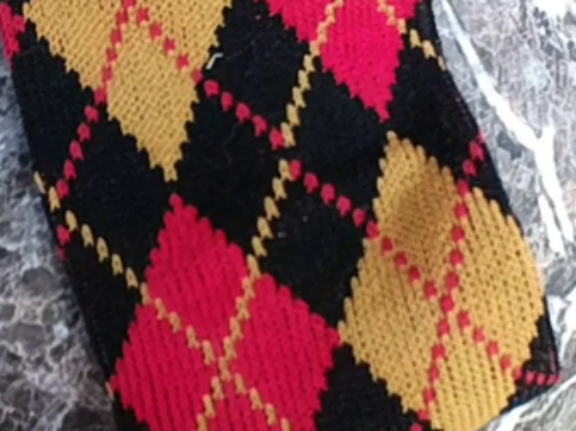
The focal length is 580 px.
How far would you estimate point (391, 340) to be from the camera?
0.337 ft

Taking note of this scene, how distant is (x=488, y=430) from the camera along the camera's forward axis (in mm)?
130

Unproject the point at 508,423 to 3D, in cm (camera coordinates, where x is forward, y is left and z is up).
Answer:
(13.3, -5.6, -5.1)

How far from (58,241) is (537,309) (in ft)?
0.300

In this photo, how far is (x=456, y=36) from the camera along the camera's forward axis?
0.430 feet

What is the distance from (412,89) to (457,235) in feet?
0.093

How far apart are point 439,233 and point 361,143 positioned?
0.072 feet

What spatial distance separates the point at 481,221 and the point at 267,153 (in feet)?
0.139

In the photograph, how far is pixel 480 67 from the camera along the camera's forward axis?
0.133m

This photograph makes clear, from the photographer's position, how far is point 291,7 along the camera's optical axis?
0.099 metres

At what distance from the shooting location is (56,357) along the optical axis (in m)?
0.099

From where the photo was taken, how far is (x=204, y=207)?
97 mm

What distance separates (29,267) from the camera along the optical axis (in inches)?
3.85

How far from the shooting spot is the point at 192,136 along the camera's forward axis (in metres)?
0.097

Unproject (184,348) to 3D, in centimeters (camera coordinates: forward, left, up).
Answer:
(9.6, 1.7, -2.3)

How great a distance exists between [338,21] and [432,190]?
35 mm

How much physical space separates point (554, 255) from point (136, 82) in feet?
0.357

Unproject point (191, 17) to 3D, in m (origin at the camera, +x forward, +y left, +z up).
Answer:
(0.095, 0.016, 0.034)
